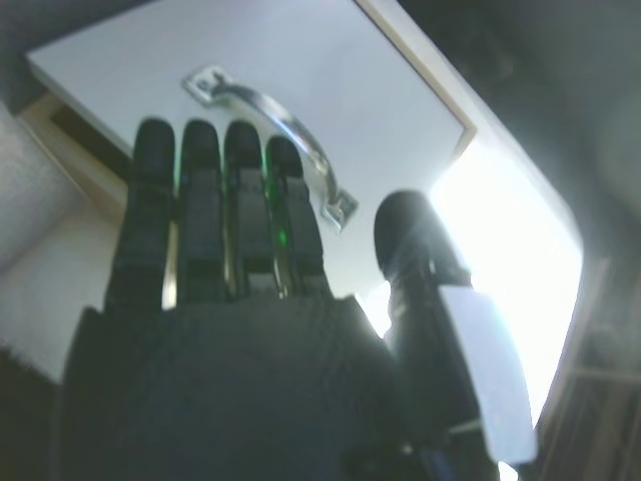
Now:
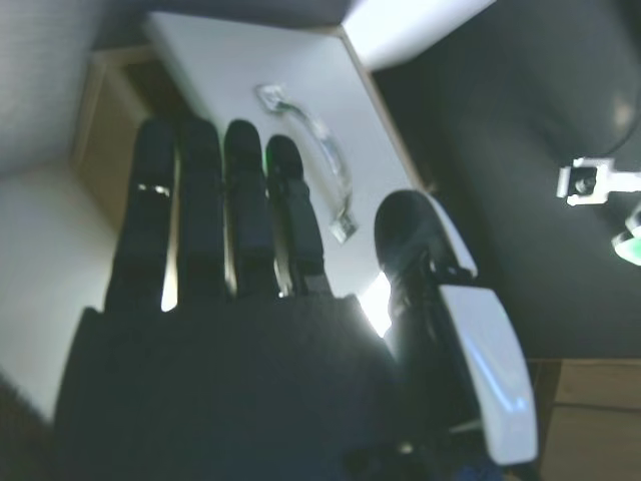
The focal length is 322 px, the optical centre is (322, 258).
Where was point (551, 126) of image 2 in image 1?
out of view
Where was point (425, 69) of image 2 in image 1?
out of view
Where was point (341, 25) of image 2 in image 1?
out of view
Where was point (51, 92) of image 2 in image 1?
[13, 168]
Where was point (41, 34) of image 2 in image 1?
out of view
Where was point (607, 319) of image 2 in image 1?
out of view
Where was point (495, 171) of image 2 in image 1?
[570, 35]
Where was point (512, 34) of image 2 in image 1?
out of view
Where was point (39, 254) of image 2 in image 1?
[92, 298]
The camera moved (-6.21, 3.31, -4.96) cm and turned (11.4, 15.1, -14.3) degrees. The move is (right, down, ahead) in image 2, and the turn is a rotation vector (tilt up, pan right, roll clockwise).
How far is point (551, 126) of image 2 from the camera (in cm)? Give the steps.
In image 1: out of view, so can't triangulate
Depth ≈ 69.1 cm
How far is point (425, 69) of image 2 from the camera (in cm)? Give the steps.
In image 1: out of view, so can't triangulate
Depth ≈ 77.0 cm
